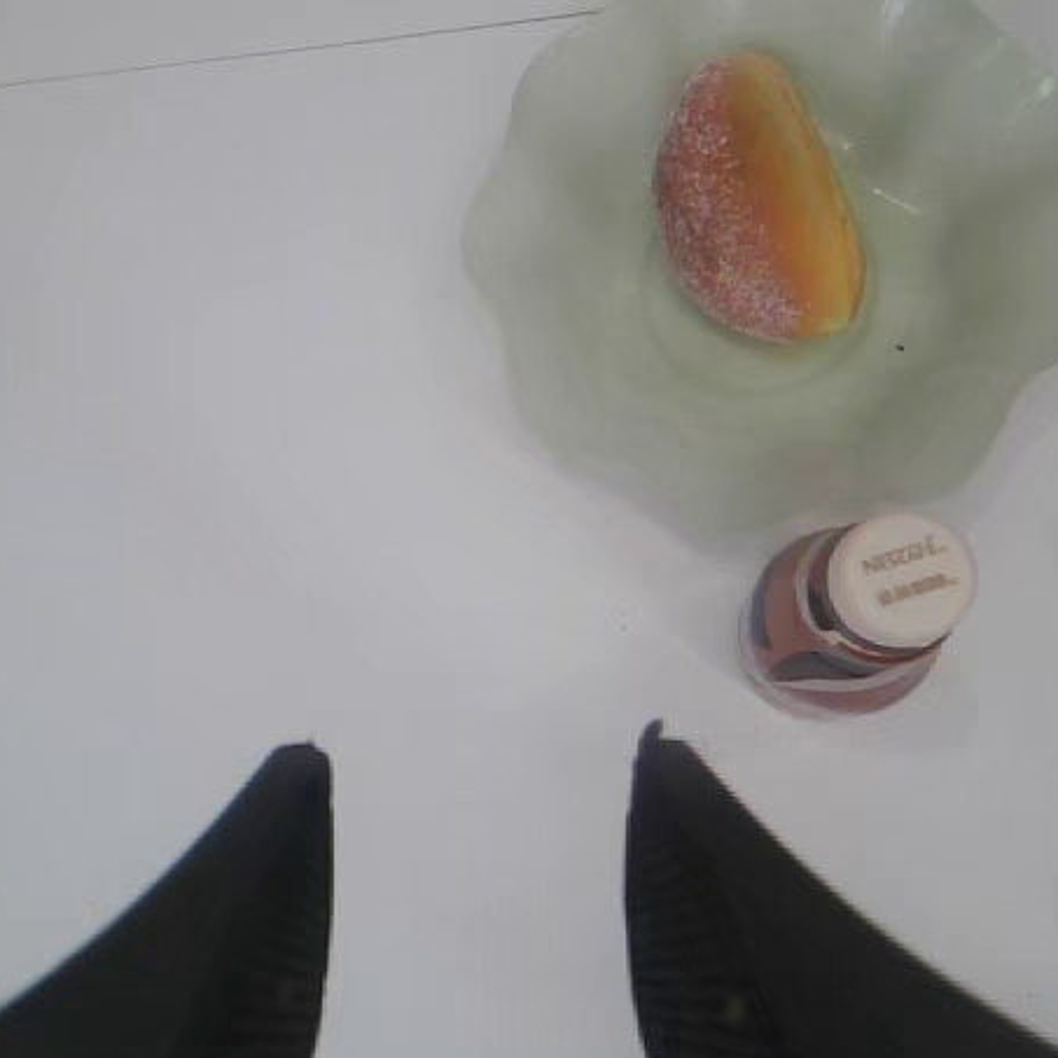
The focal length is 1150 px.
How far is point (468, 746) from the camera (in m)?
0.44
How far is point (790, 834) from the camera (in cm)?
41.9
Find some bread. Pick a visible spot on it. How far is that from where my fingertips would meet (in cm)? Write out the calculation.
Where the fingertips would meet: pixel (479, 825), depth ~ 12.0 cm
Bread: pixel (753, 209), depth ~ 40.3 cm
Ahead = object depth - fingertip depth = 40.3 - 12.0 = 28.3 cm
Right of the fingertips ~ 10.1 cm
Down from the fingertips ~ -14.1 cm
Total distance = sqrt(ahead**2 + right**2 + down**2) = sqrt(28.3**2 + 10.1**2 + (-14.1)**2) = 33.2 cm
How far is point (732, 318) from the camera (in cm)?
43.0
